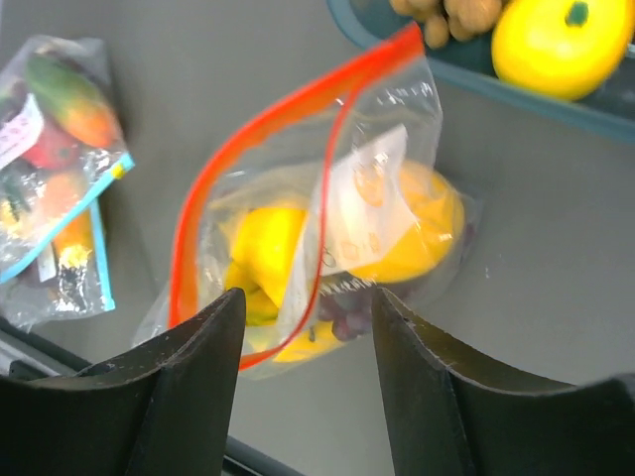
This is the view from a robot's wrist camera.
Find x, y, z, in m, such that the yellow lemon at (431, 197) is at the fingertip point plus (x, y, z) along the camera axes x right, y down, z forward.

(0.069, -0.045, 0.073)

